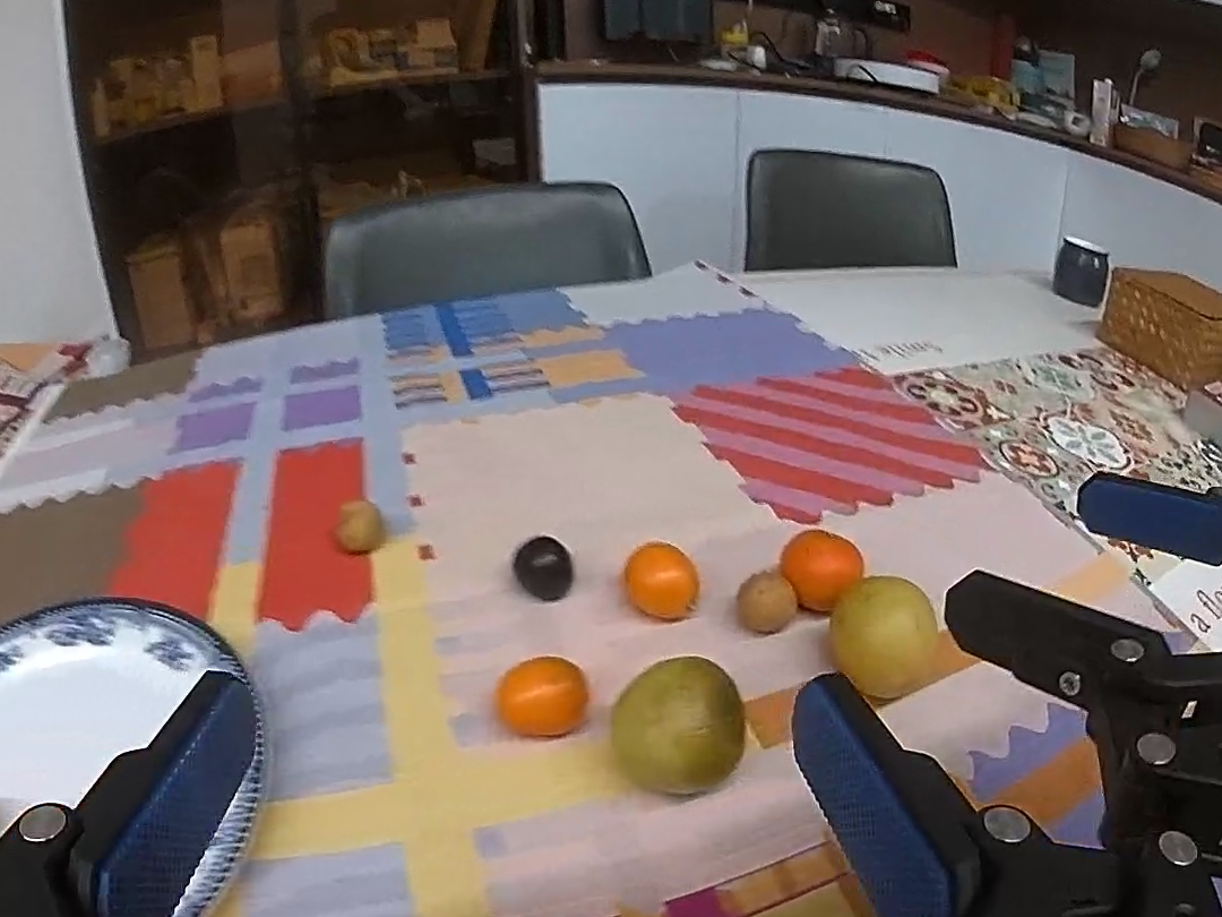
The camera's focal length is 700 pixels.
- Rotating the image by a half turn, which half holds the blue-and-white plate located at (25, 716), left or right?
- Right
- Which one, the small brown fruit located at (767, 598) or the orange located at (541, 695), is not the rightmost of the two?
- The orange
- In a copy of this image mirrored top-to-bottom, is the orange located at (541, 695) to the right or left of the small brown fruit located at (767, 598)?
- Left
